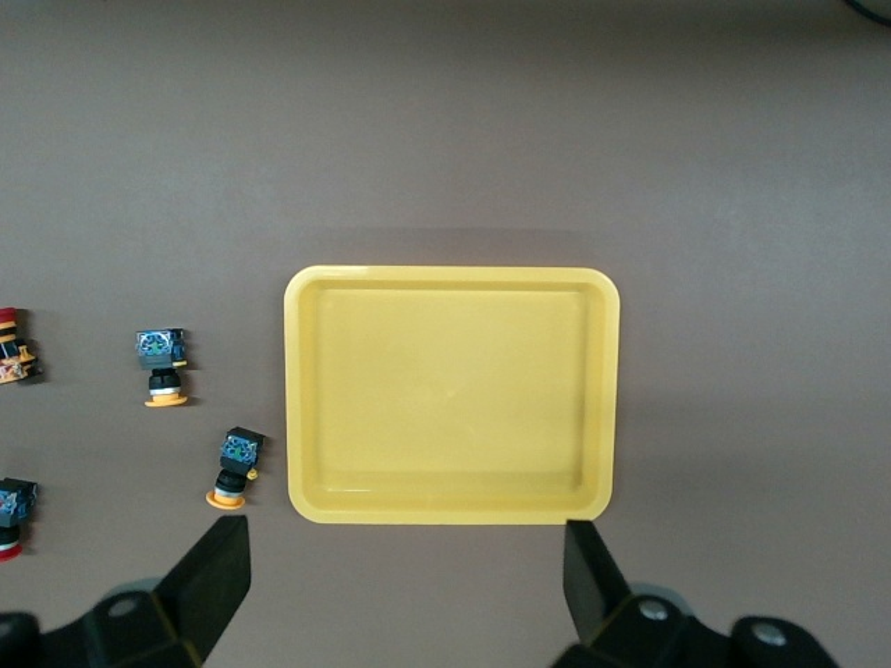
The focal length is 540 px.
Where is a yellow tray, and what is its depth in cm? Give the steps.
Position in the image: (453, 388)
Endpoints: (288, 393), (615, 396)
Span in pixels = sqrt((615 - 288)**2 + (396 - 393)**2) = 327 px
True span ~ 33.2 cm
Distance from the camera = focal length * true span / span in pixels = 540 * 33.2 / 327 = 54.8 cm
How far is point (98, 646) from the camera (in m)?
0.096
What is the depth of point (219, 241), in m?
0.555
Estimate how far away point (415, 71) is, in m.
0.540
